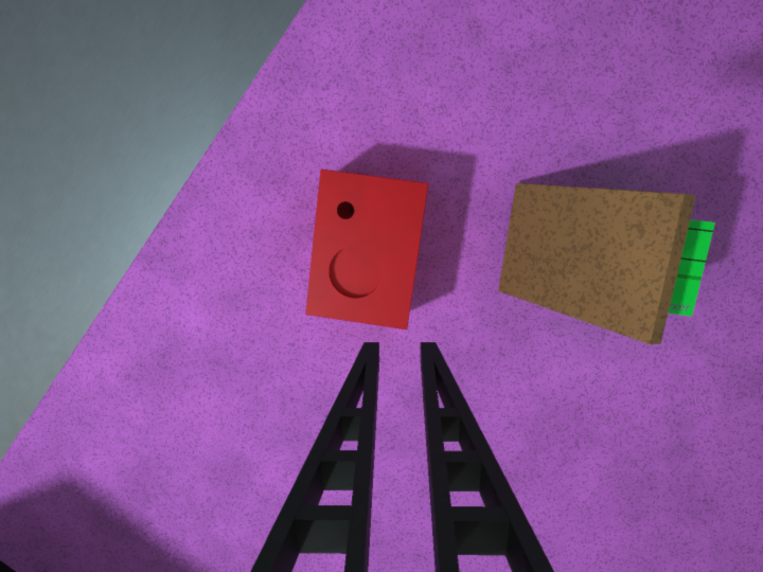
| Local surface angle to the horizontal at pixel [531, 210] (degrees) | 58 |
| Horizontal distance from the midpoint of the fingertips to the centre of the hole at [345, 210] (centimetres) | 5.7 |
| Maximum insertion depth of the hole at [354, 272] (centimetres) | 0.5 |
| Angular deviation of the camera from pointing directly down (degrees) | 12 |
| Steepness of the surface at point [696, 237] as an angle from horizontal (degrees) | 0 |
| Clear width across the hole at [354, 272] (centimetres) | 3.8 |
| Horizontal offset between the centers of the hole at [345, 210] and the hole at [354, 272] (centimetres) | 4.5 |
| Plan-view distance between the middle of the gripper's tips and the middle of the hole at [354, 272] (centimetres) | 4.8 |
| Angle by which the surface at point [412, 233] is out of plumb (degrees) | 90 |
